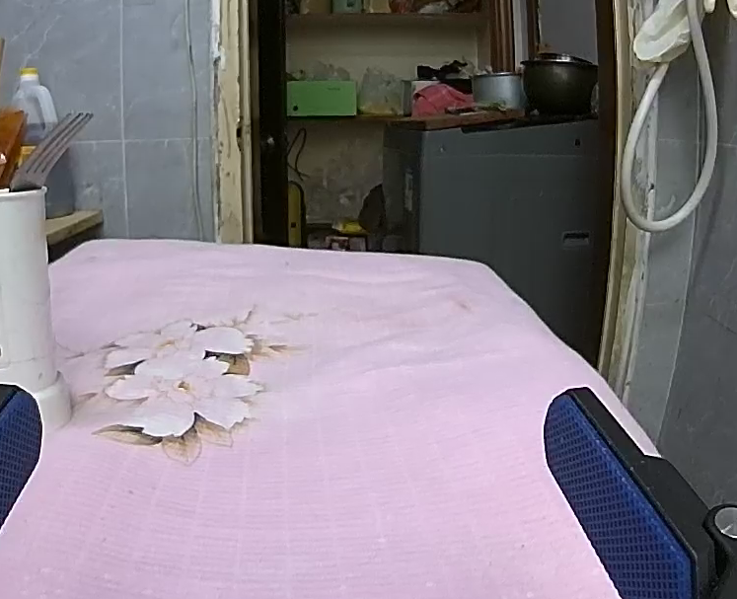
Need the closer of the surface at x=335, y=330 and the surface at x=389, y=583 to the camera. the surface at x=389, y=583
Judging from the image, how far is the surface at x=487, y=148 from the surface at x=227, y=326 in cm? 101.8 cm
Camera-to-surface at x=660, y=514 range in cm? 7.8 cm
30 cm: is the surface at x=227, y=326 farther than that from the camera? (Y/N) Y
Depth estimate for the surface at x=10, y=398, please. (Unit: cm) 9.1 cm
